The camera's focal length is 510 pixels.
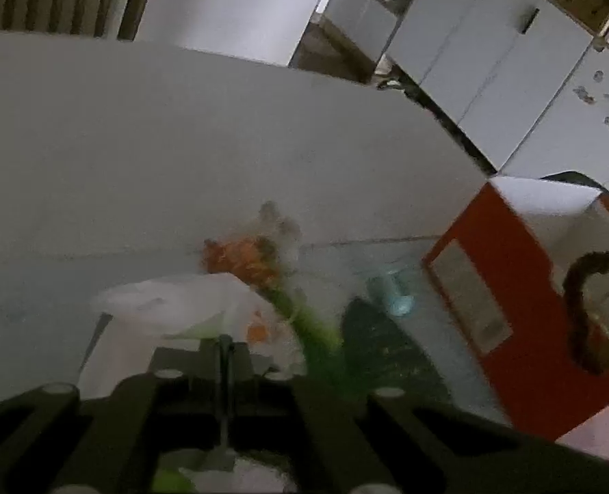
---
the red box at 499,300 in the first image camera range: 392mm.
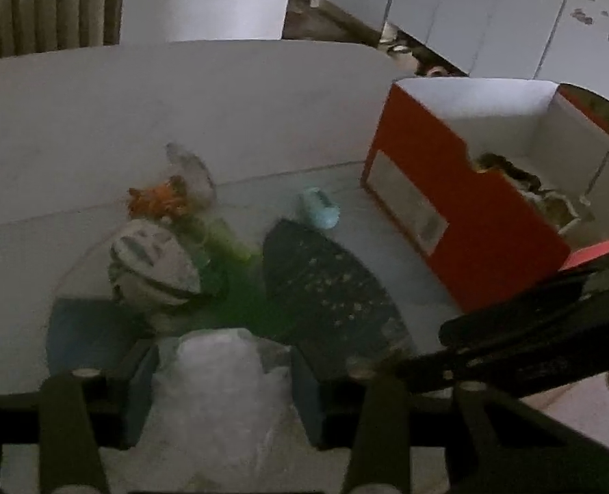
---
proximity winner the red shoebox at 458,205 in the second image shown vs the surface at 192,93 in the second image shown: The red shoebox at 458,205 in the second image shown.
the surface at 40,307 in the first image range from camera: 268mm.
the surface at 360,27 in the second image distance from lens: 2798mm.
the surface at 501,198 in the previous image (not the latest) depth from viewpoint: 387mm.
